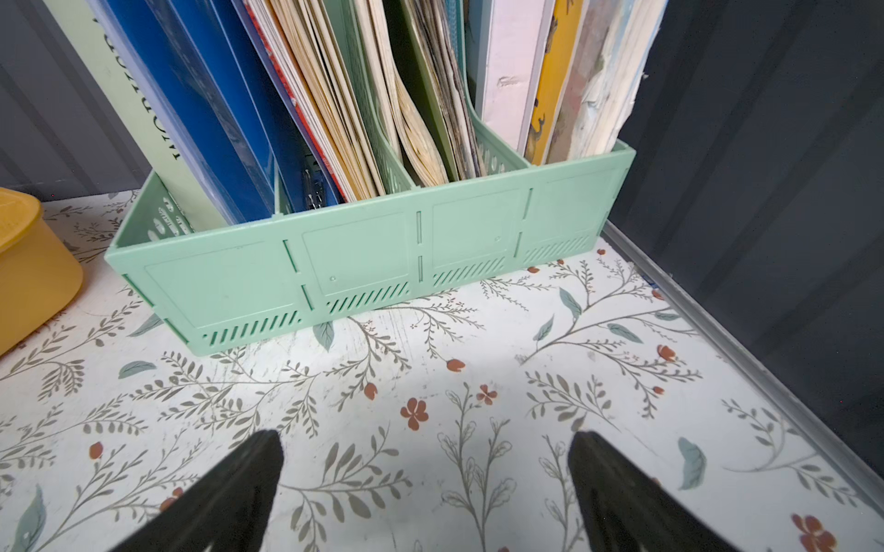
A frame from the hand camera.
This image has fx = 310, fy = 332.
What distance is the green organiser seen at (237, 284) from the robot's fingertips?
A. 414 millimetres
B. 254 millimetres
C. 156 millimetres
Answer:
C. 156 millimetres
